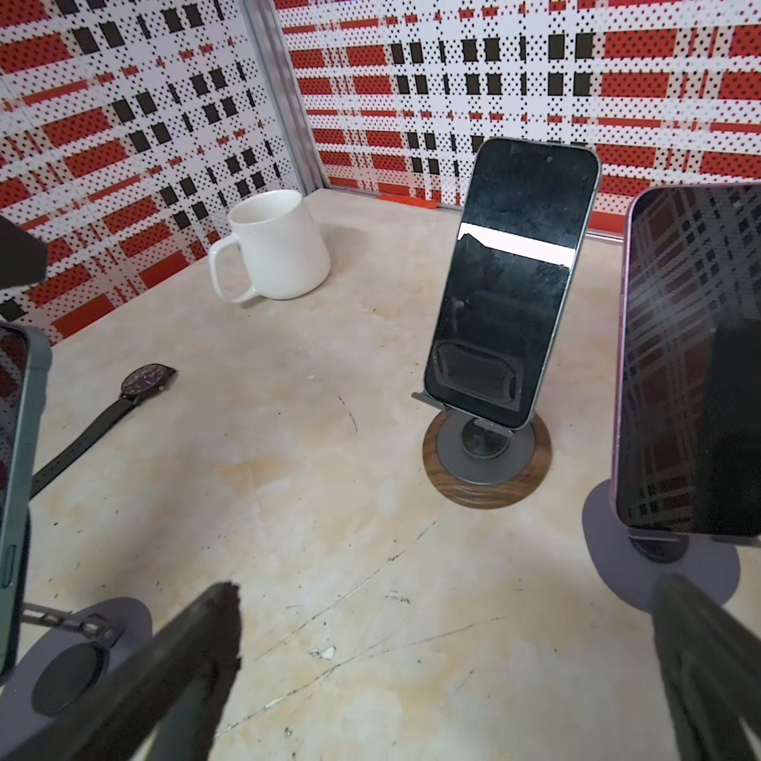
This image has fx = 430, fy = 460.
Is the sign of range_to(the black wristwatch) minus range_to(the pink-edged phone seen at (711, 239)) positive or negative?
positive
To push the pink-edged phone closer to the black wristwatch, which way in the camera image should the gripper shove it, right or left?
left
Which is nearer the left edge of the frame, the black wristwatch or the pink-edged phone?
the black wristwatch
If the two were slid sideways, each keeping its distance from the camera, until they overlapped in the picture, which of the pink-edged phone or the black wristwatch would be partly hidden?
the black wristwatch
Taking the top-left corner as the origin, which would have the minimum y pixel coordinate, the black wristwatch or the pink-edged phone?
the pink-edged phone
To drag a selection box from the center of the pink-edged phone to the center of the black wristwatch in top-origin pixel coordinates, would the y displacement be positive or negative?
positive
